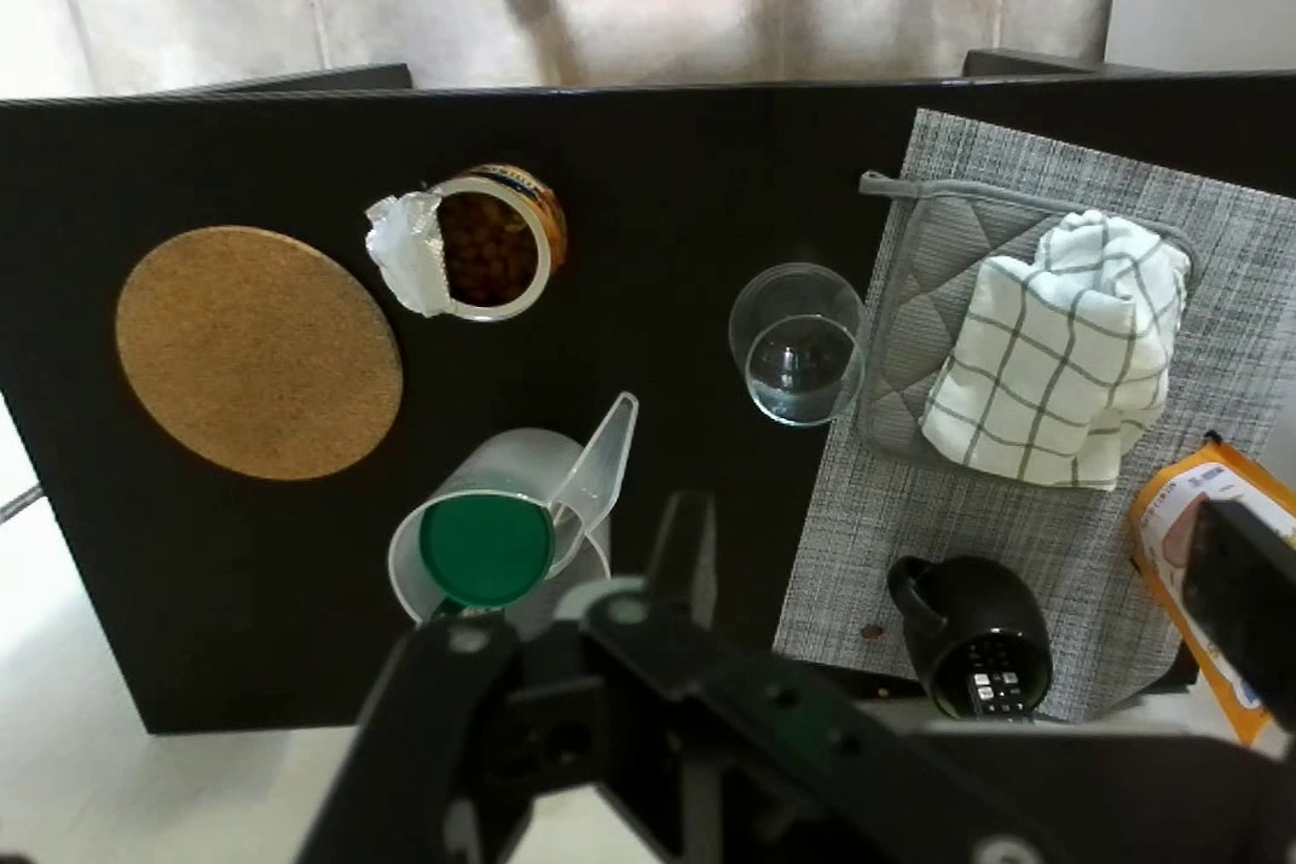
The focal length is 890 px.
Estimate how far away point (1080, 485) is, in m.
0.621
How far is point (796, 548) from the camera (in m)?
0.705
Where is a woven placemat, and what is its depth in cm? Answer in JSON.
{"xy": [255, 336], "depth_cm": 60.8}
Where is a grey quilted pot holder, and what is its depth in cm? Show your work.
Location: (975, 221)
Edges: (917, 462), (977, 182)
Size in pixels = √((977 - 917)² + (462 - 182)²) = 286 px
Physical size ≈ 20.5 cm
Distance = focal length · physical size / size in pixels = 890 · 20.5 / 286 = 63.8 cm
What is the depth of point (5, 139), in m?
0.551
